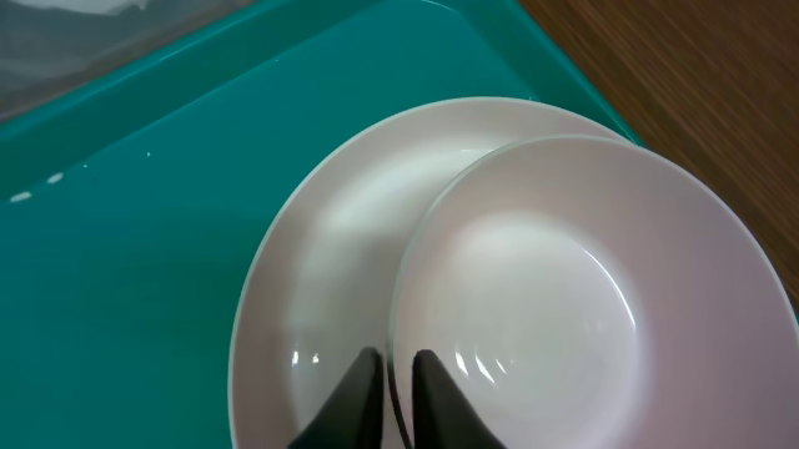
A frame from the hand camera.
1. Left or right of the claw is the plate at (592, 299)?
Right.
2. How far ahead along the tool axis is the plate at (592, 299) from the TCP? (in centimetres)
Around 4.4 cm.
